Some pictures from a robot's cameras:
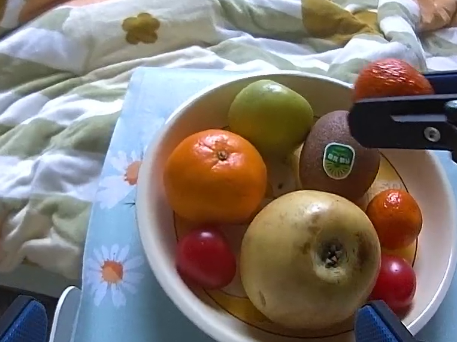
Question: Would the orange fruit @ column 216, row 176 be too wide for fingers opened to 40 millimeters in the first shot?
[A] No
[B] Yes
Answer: B

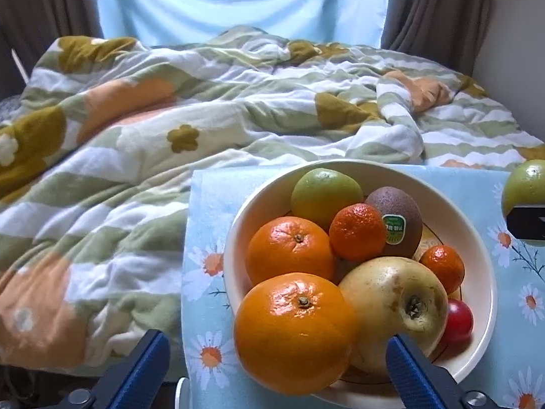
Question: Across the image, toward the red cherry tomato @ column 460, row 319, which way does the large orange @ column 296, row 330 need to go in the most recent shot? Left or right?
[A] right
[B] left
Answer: A

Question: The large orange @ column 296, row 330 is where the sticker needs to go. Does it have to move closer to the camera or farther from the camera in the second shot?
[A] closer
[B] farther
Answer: A

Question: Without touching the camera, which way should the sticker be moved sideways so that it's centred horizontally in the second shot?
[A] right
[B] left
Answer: B

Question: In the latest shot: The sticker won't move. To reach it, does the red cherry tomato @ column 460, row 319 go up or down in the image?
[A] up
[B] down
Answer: A

